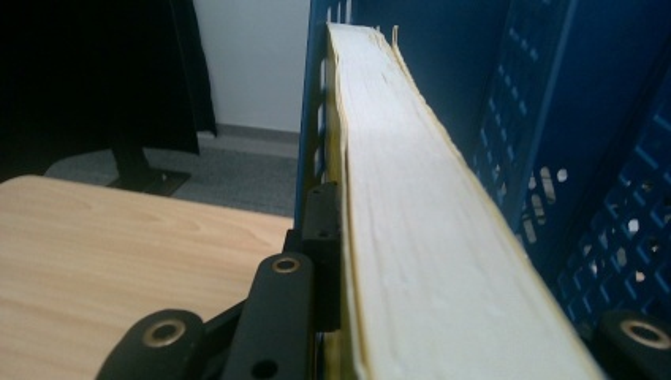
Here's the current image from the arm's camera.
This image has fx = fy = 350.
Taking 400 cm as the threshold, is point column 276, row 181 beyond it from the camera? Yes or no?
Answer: No.
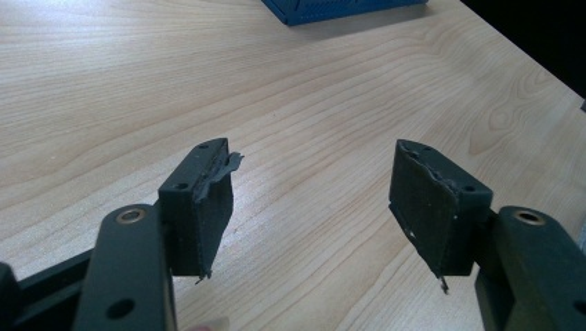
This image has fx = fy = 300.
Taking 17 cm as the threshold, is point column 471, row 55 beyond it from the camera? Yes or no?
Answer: Yes.
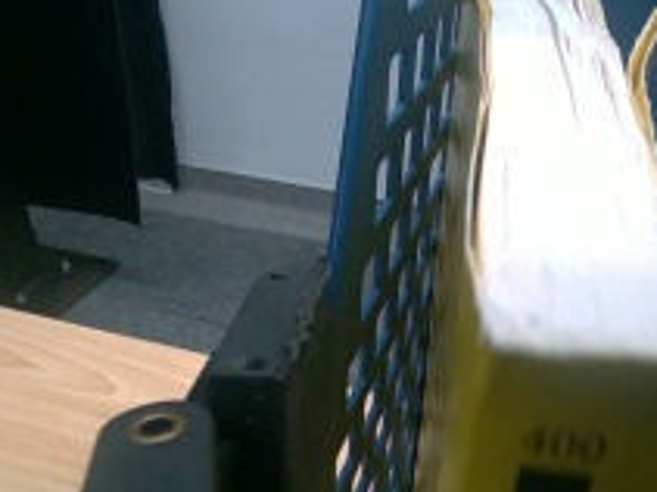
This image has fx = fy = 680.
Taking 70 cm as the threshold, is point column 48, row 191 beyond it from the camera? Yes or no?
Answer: Yes.
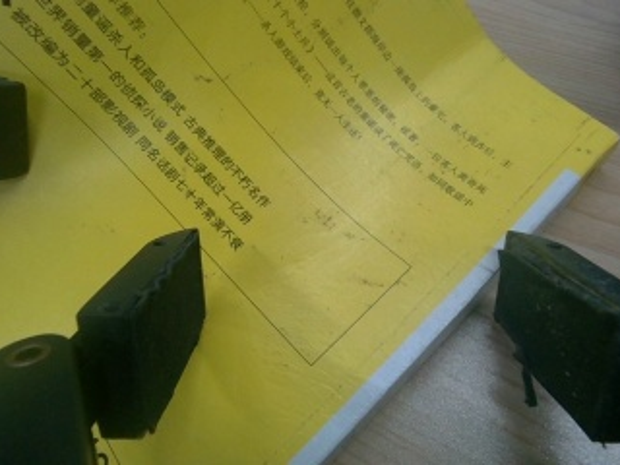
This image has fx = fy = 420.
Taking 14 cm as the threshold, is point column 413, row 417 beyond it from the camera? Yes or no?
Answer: No.
